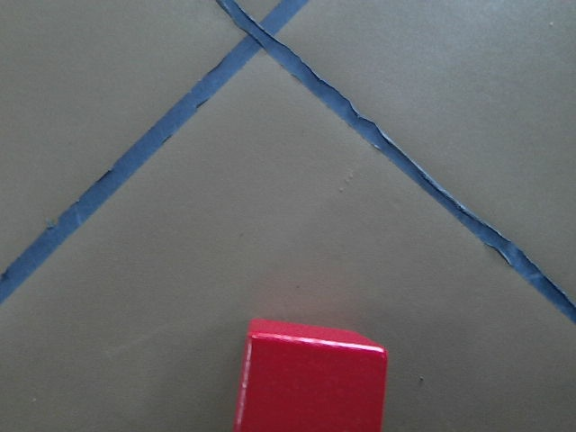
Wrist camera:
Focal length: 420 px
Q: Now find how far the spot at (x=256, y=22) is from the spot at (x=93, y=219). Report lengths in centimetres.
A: 12.4 centimetres
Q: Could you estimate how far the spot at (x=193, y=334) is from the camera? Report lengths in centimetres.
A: 18.6 centimetres
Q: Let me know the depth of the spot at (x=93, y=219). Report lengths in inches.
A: 7.5 inches
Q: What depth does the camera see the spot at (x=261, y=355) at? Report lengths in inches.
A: 5.6 inches
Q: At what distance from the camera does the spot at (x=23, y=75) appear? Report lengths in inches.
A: 7.8 inches
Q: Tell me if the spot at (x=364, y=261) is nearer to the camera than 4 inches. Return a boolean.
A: False
